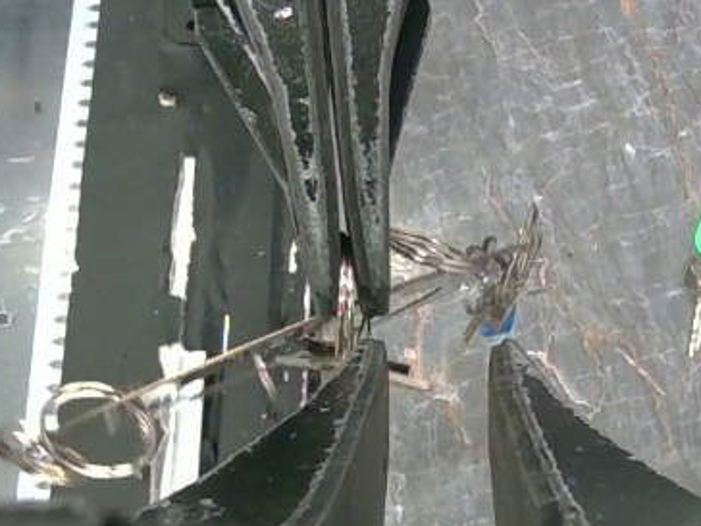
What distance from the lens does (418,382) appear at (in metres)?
0.405

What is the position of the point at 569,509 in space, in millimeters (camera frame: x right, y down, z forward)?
(20, 22, 73)

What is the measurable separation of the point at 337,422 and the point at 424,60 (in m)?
0.365

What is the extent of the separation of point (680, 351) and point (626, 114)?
0.427 feet

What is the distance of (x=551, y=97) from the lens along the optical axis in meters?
0.439

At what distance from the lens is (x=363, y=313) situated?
0.489ft

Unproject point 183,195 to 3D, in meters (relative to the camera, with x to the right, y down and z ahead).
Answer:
(-0.080, -0.033, 0.422)

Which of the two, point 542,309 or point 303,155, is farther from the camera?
point 542,309

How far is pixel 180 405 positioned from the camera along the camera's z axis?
1.313 feet

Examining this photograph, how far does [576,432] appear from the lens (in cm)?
9.6

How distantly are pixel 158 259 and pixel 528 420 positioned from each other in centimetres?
33.4

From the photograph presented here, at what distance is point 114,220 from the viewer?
41.9cm

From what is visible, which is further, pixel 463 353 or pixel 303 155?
pixel 463 353

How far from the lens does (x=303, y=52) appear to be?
133 millimetres

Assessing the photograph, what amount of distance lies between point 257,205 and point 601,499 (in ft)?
1.169

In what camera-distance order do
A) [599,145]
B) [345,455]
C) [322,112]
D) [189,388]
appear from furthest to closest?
1. [599,145]
2. [189,388]
3. [322,112]
4. [345,455]

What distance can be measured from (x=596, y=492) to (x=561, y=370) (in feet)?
1.109

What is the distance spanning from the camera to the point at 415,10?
0.589 feet

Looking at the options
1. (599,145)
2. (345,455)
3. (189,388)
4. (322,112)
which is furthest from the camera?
(599,145)

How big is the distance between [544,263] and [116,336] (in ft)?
0.692

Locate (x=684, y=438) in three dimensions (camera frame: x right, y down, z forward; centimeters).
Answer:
(16.6, 8.7, 39.7)

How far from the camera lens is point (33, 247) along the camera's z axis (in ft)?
1.365

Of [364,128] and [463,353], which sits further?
[463,353]
